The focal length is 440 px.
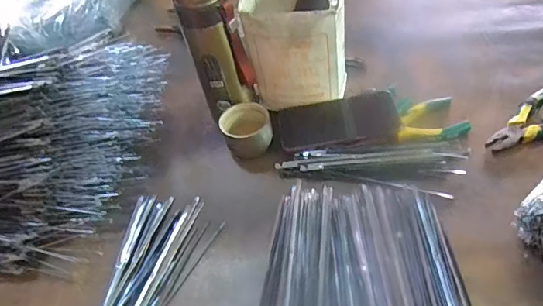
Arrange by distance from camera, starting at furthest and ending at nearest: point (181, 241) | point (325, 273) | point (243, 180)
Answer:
point (243, 180)
point (181, 241)
point (325, 273)

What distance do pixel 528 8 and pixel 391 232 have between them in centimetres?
51.0

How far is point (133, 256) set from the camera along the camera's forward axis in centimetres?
50.3

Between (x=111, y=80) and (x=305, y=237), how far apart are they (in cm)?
34.0

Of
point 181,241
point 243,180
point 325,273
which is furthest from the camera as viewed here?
point 243,180

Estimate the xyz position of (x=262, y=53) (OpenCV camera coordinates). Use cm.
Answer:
(-1.1, -12.6, 55.6)

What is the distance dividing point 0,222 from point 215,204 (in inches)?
9.61

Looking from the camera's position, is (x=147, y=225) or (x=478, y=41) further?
(x=478, y=41)

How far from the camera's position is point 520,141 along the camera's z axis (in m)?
0.52

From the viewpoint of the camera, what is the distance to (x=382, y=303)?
39.8 centimetres

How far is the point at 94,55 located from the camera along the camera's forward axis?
606 millimetres

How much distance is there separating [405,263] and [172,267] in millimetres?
247

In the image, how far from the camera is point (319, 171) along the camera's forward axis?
1.748 feet

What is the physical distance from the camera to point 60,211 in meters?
0.54

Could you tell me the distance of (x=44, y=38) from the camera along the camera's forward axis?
81.6 cm

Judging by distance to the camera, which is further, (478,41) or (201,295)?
(478,41)

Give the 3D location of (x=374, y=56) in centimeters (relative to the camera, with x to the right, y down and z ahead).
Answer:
(16.7, -15.6, 69.7)

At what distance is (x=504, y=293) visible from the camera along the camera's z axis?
415 mm

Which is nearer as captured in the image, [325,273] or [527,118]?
[325,273]

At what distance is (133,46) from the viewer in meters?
0.65

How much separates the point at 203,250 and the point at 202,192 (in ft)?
0.28

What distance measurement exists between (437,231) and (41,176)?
0.44 m

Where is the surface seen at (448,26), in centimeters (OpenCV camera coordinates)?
(29.7, -21.1, 71.0)
